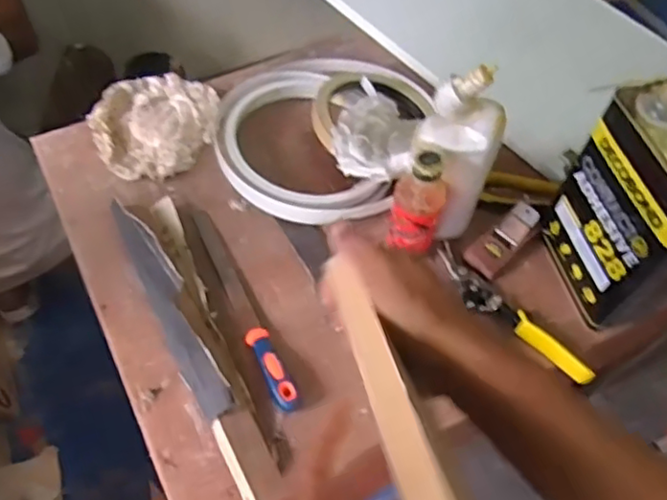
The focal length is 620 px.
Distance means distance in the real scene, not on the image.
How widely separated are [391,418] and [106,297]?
1.779 ft

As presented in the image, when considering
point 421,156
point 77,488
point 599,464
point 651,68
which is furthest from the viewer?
point 77,488

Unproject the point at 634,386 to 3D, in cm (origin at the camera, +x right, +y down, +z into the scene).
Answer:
(77.6, 35.2, 160.0)

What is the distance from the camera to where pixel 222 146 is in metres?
0.815

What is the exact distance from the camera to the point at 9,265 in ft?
4.192

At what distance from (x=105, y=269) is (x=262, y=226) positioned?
20.0 cm

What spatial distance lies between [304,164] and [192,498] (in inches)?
17.45

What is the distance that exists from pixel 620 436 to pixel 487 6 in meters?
0.851

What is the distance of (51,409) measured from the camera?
1.515m

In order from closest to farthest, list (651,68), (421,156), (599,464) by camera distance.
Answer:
(599,464) → (421,156) → (651,68)

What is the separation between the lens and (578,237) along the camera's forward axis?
72.6cm

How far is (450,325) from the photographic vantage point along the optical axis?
0.356m

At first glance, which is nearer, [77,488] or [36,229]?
[36,229]

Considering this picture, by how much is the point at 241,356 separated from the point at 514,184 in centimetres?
43.1

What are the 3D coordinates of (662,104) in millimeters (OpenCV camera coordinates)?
(319, -141, 603)

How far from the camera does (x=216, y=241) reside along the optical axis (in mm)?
791

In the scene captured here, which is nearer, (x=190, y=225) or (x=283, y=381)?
(x=283, y=381)

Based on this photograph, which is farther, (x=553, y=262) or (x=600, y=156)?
(x=553, y=262)

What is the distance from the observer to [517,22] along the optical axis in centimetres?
100.7

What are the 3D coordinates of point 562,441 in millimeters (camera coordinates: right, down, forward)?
(124, 103, 336)

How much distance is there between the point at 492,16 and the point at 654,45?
0.252 metres

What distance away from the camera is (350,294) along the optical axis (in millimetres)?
373

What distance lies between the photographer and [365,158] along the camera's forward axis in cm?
77.9
